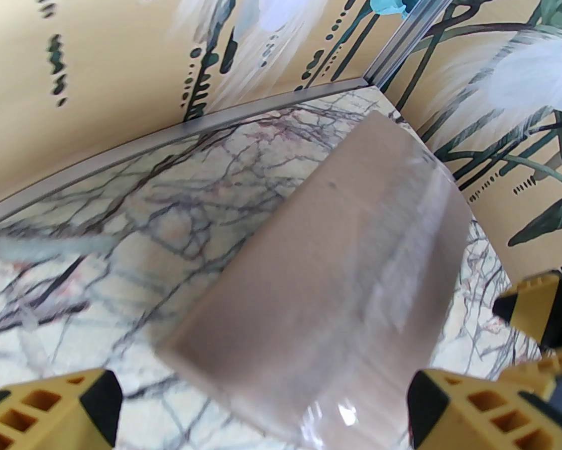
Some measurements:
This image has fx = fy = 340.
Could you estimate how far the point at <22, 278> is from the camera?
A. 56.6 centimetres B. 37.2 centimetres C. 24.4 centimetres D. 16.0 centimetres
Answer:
C
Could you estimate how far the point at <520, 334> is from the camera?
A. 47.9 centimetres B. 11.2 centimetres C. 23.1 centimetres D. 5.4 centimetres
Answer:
A
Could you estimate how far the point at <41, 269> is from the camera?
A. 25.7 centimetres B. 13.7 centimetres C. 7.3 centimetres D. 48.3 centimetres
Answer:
A
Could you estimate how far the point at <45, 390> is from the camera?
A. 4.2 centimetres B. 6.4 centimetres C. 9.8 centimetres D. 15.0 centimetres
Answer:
B
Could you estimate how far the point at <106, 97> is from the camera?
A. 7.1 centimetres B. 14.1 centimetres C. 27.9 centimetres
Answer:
C
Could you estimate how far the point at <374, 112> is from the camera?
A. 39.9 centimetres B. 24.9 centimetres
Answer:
B
